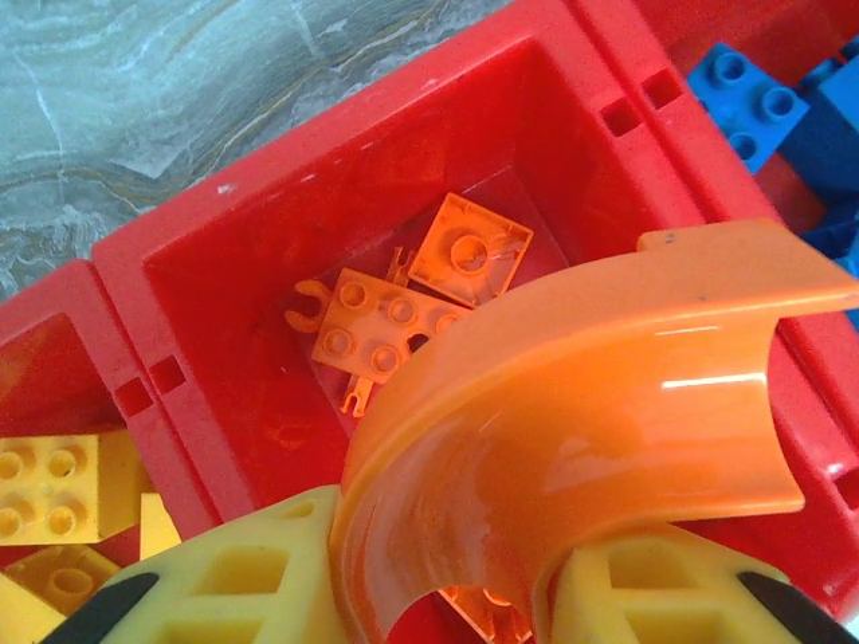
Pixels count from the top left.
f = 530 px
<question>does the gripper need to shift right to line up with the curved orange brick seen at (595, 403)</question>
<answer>Yes.</answer>
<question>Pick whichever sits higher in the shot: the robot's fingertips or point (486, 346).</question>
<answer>Point (486, 346).</answer>
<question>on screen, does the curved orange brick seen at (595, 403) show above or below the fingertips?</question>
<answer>Above.</answer>
